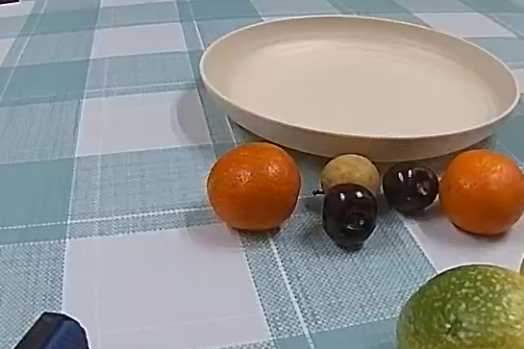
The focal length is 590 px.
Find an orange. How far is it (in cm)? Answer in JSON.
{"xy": [252, 185], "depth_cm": 27.5}
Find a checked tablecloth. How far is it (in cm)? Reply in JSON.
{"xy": [156, 276], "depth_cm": 25.8}
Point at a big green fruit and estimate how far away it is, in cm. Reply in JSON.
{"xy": [479, 338], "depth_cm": 17.5}
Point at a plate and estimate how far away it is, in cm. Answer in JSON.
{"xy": [359, 84], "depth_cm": 45.2}
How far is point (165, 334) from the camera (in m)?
0.228
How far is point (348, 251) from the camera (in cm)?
28.4
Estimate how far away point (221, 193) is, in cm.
27.8
